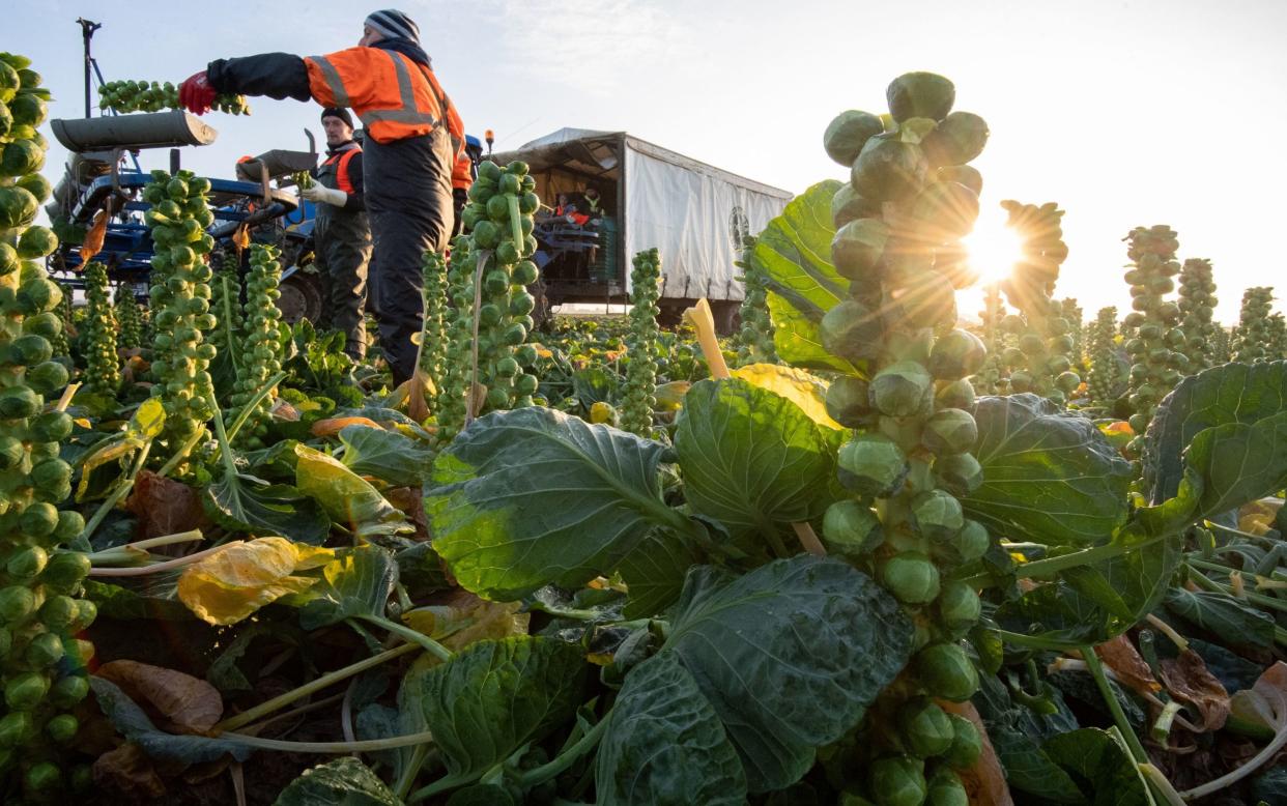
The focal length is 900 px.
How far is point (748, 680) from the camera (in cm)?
119.4
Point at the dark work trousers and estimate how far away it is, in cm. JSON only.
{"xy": [404, 234], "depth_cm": 442.2}
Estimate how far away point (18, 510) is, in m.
1.36
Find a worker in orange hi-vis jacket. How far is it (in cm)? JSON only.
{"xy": [388, 153], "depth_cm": 445.4}
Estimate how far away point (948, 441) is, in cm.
116.5
